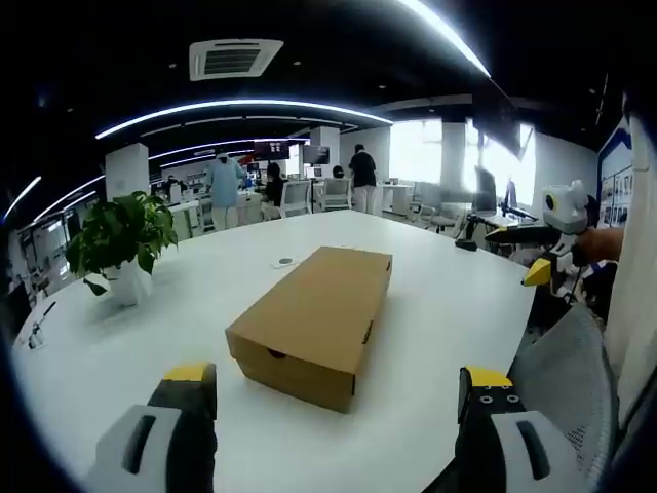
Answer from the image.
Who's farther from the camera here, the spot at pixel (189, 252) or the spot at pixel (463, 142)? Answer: the spot at pixel (463, 142)
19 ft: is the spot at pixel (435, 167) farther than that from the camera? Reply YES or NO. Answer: NO
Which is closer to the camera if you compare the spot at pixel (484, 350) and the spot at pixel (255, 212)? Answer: the spot at pixel (484, 350)
